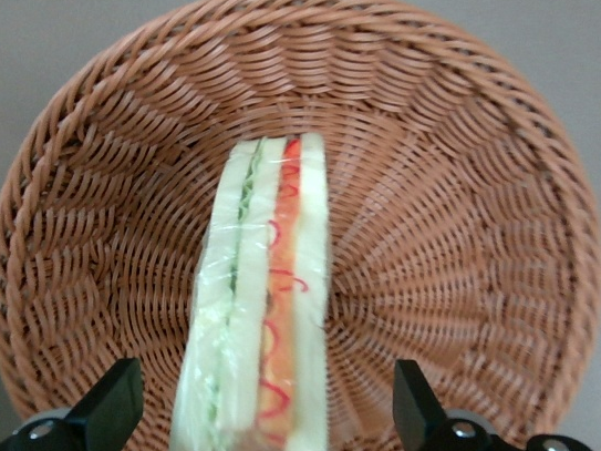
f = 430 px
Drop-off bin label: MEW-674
How far away does the basket near (478, 178) sit from the point where this was shot? Reply in plain English.
Estimated at 9.0 in.
Is it more than 10 in from the camera to point (266, 197)? Reply YES or NO.
NO
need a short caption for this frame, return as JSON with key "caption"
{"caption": "Wrapped sandwich in a round woven basket"}
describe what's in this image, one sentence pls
A sandwich in clear wrapping lies in a round brown woven basket, with two black gripper fingers at the bottom of the frame.
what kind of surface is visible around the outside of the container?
It's a plain grey surface.
What's the as-the-crow-flies distance from the sandwich near (267, 321) to the basket near (478, 178)? Reply in plain English.
About 5.6 in, straight-line.
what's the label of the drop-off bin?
The drop-off bin label is MEW-674.
Let me know the depth of the sandwich near (267, 321). Reply in plain English.
Maybe 6.0 in.
